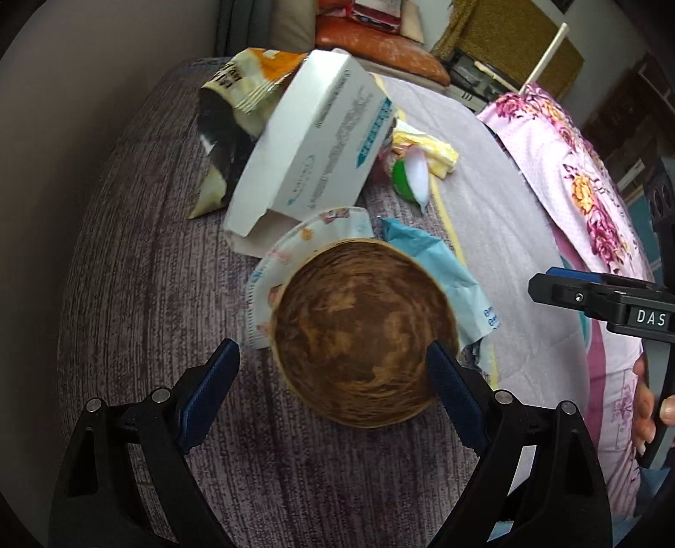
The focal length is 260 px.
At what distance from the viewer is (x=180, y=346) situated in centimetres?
13.1

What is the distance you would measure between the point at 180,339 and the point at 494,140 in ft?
1.842

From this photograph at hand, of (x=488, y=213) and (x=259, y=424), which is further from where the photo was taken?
(x=488, y=213)

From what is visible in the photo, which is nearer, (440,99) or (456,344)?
(456,344)

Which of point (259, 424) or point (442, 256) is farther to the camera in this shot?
point (442, 256)

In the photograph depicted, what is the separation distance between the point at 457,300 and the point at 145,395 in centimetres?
21.2

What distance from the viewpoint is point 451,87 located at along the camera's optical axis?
1102 millimetres

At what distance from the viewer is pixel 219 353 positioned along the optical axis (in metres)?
0.093

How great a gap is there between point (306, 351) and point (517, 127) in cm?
86.0

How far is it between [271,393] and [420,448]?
4.22 inches

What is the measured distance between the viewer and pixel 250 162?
0.130 metres

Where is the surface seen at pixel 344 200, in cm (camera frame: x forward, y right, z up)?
(16.3, 0.4, 4.7)

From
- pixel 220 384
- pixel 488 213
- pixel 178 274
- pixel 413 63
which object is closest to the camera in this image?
pixel 220 384

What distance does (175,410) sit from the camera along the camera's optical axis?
2.45 inches

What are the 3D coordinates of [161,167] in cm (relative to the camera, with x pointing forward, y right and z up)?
(17.3, -15.0, 9.2)

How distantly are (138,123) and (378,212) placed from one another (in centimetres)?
27.3

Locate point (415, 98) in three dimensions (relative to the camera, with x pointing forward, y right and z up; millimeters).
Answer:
(346, 130, 287)

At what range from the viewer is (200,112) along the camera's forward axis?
9.9cm

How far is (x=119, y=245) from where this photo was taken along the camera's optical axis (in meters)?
0.140

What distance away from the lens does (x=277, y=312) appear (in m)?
0.129

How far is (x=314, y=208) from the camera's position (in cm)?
15.0

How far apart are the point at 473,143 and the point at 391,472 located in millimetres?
436

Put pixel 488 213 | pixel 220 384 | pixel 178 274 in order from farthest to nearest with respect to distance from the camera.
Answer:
pixel 488 213
pixel 178 274
pixel 220 384
